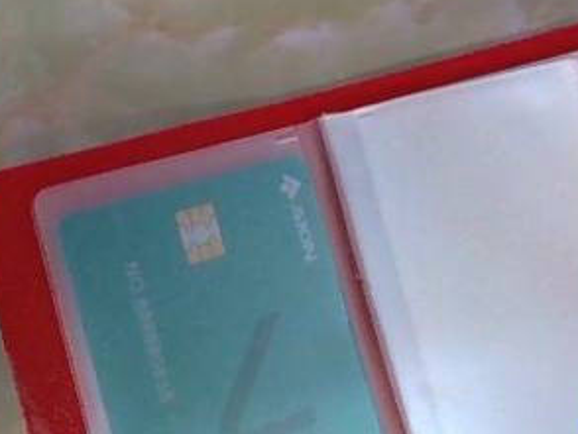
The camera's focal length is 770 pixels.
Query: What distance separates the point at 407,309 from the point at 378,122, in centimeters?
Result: 4.1 cm
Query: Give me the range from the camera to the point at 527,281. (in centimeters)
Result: 18.2 cm
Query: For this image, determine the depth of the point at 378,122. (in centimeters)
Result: 17.2 cm
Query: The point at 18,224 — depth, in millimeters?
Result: 148 mm
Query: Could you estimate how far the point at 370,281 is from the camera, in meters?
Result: 0.171 m
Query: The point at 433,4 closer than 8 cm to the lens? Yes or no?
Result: no
